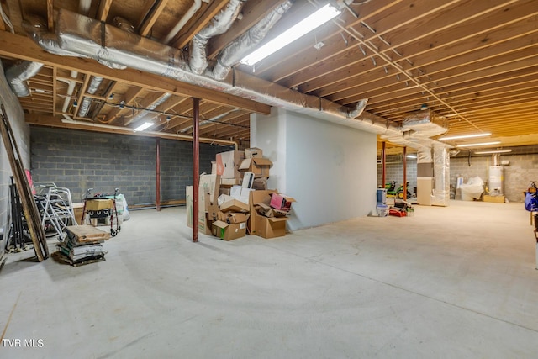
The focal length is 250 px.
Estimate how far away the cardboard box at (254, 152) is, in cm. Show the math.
Opposite edges: (244, 153), (262, 152)
Real span ≈ 35.4 cm
Apparent span = √((262 − 244)² + (153 − 152)²) = 18 px
Depth = focal length × real span / apparent span = 250 × 35.4 / 18 = 491.7 cm
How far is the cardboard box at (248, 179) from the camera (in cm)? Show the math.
Opposite edges: (249, 171), (246, 188)
Real span ≈ 31.7 cm
Apparent span = √((249 − 246)² + (188 − 171)²) = 17 px
Depth = focal length × real span / apparent span = 250 × 31.7 / 17 = 466.2 cm
